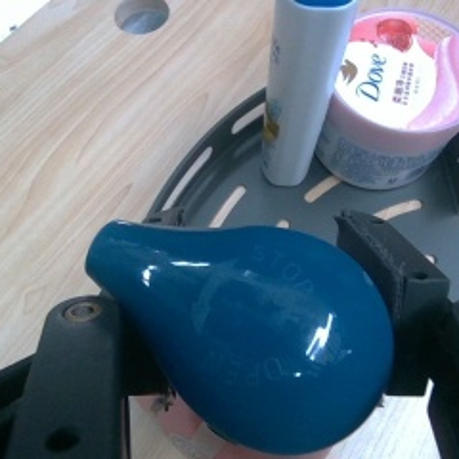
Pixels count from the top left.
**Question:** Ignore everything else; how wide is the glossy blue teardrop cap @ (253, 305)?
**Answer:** Roughly 4.0 cm

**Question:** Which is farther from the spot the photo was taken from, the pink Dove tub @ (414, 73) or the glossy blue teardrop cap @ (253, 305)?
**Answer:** The pink Dove tub

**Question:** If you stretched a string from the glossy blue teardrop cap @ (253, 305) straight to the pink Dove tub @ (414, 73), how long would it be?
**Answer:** Roughly 22.8 cm

